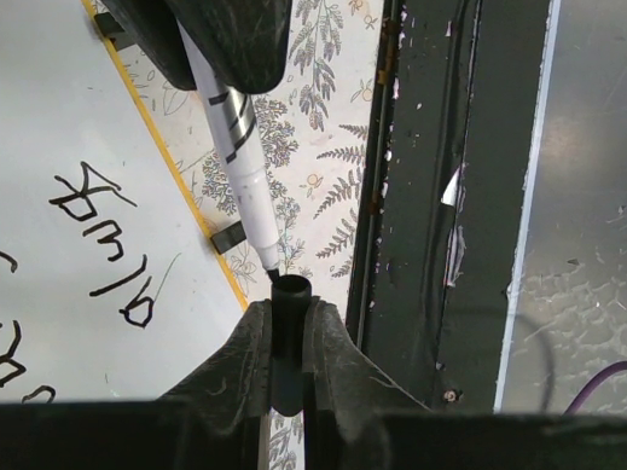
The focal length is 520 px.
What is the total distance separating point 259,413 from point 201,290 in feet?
0.840

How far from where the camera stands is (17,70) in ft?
0.832

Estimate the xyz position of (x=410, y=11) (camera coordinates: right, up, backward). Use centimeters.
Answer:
(7.0, 16.2, -38.1)

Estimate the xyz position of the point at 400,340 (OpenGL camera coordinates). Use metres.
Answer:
(0.069, -0.084, -0.414)

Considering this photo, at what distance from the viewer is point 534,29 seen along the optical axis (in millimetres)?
407

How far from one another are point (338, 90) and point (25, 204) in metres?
0.224

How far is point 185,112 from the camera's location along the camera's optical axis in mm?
351

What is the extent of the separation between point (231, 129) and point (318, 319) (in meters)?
0.050

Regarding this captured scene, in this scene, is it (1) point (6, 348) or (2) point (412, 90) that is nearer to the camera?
(1) point (6, 348)

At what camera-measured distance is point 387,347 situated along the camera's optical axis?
1.351 feet

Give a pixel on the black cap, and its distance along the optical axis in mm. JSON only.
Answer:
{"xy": [290, 299], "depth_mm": 133}

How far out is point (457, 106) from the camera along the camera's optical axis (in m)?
0.400

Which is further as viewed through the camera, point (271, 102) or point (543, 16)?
point (543, 16)

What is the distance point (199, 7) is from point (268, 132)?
285 mm

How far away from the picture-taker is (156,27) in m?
0.096

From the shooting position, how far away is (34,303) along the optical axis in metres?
0.230

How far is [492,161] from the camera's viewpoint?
1.354ft

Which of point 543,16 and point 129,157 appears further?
point 543,16
